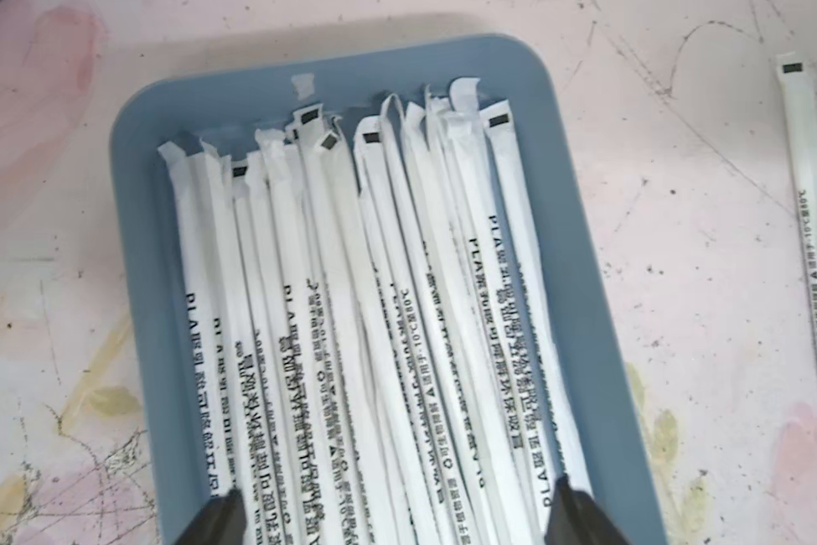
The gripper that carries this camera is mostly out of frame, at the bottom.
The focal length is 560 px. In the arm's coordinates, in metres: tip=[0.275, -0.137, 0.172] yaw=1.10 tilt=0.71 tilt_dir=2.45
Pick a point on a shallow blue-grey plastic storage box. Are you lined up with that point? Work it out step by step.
Shallow blue-grey plastic storage box: pixel (183, 107)
Going straight down, the gripper lands at: (339, 420)
Error right in the image ≈ -0.067 m
Error up in the image ≈ 0.118 m
Image right, in the arm's axes = (cos(yaw), sin(yaw)) = (cos(1.10), sin(1.10)) = (0.454, 0.891)
Image up, in the arm's axes = (-sin(yaw), cos(yaw)) = (-0.891, 0.454)
Move = error right × image right + error up × image up = -0.067 × (0.454, 0.891) + 0.118 × (-0.891, 0.454) = (-0.136, -0.006) m
Target = tip + move = (0.275, -0.137) + (-0.136, -0.006) = (0.139, -0.143) m
Distance to move = √((-0.136)² + (-0.006)²) = 0.136 m
Lined up (within 0.02 m)? 0.136 ≥ 0.02, so no
